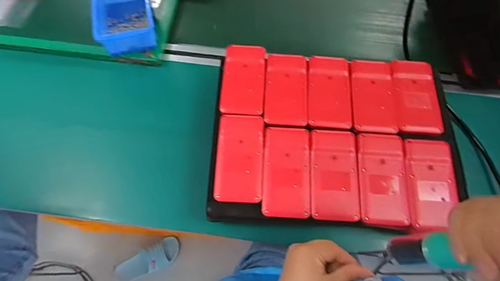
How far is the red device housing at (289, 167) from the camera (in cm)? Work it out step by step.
Edges: (290, 128), (285, 218)
Actual span ≈ 11.8 cm
Span in pixels = √((290 − 285)² + (218 − 128)²) = 90 px
Focal length ≈ 300 px
Depth = focal length × actual span ÷ span in pixels = 300 × 11.8 ÷ 90 = 39.3 cm
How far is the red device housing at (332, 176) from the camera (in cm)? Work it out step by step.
Edges: (335, 131), (335, 220)
Actual span ≈ 11.8 cm
Span in pixels = 220 − 131 = 89 px
Depth = focal length × actual span ÷ span in pixels = 300 × 11.8 ÷ 89 = 39.8 cm
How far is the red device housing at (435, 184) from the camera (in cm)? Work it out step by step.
Edges: (427, 140), (435, 230)
Actual span ≈ 11.6 cm
Span in pixels = √((435 − 427)² + (230 − 140)²) = 90 px
Depth = focal length × actual span ÷ span in pixels = 300 × 11.6 ÷ 90 = 38.7 cm
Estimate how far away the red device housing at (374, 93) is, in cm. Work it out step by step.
Edges: (371, 61), (376, 132)
Actual span ≈ 10.6 cm
Span in pixels = √((376 − 371)² + (132 − 61)²) = 71 px
Depth = focal length × actual span ÷ span in pixels = 300 × 10.6 ÷ 71 = 44.8 cm
